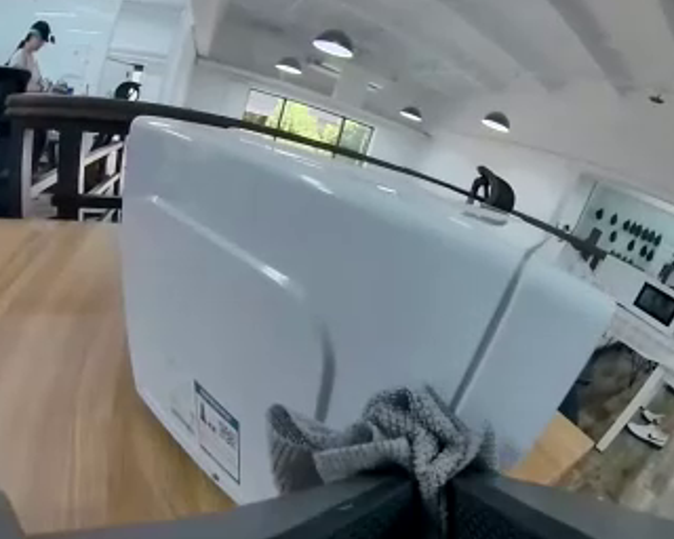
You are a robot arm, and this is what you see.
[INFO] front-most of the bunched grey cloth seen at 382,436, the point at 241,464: the bunched grey cloth seen at 382,436
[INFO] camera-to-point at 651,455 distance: 115.6 centimeters
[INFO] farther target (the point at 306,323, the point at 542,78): the point at 542,78
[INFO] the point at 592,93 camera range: 408.5 centimeters
